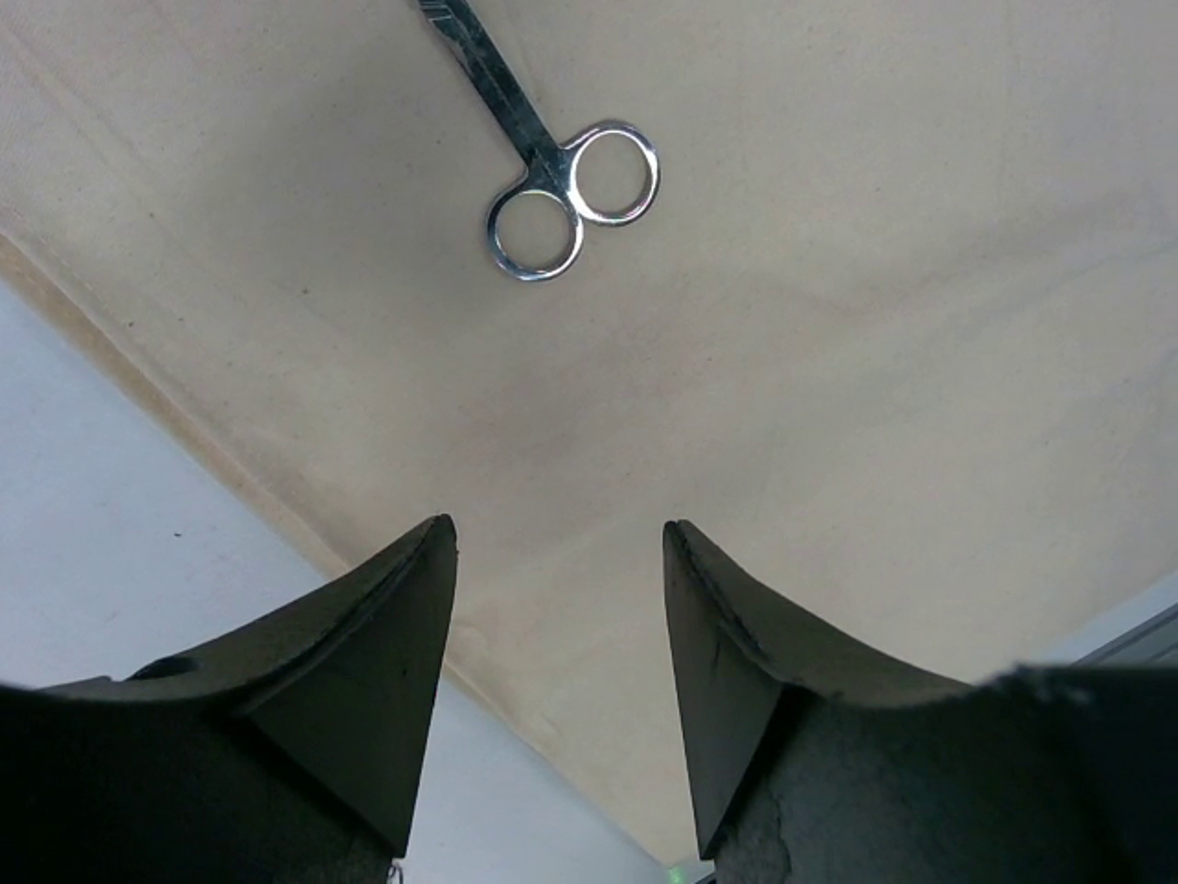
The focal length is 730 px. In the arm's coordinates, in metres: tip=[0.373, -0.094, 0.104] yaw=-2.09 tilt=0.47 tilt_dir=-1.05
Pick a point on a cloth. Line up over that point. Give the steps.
Cloth: pixel (873, 350)
Where the gripper would land: (504, 378)
Offset right in the image ≈ 0.129 m
Offset up in the image ≈ -0.002 m
Image right, in the arm's axes = (cos(yaw), sin(yaw)) = (cos(-2.09), sin(-2.09)) = (-0.496, -0.868)
Image up, in the arm's axes = (-sin(yaw), cos(yaw)) = (0.868, -0.496)
Move = offset right × image right + offset up × image up = 0.129 × (-0.496, -0.868) + (-0.002) × (0.868, -0.496) = (-0.066, -0.111) m
Target = tip + move = (0.373, -0.094) + (-0.066, -0.111) = (0.307, -0.205) m
Length of the move = √((-0.066)² + (-0.111)²) = 0.129 m
Lined up already (within 0.02 m)? 0.129 ≥ 0.02, so no
